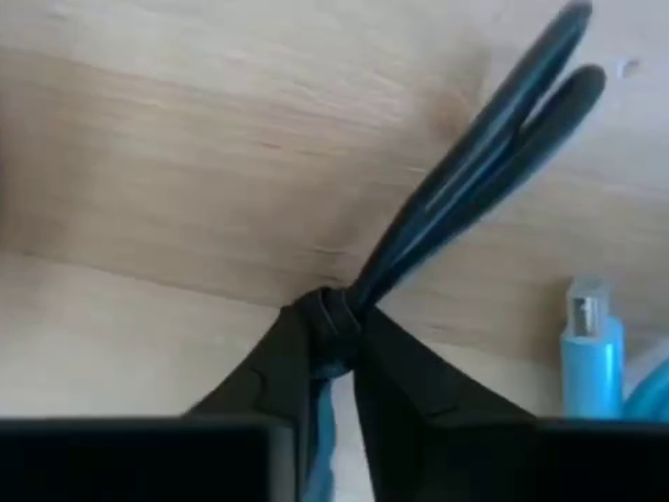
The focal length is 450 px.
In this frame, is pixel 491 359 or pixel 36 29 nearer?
pixel 36 29

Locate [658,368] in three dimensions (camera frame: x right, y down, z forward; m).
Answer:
(0.065, 0.024, 0.098)

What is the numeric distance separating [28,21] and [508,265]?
111 mm

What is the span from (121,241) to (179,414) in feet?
0.138

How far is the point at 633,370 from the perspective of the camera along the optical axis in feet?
0.362

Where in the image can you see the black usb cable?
[480, 154]

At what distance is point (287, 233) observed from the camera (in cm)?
9.7

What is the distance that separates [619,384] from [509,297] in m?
0.027

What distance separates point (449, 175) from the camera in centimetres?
8.8

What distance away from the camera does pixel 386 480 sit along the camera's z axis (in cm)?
7.8

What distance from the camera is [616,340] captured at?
9.7 cm

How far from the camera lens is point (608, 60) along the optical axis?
95mm

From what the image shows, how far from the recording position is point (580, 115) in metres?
0.091

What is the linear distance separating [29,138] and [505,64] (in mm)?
98

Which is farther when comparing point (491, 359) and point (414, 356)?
point (491, 359)

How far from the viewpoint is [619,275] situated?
0.346 ft

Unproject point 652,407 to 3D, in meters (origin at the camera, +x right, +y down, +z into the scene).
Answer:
(0.062, 0.031, 0.094)
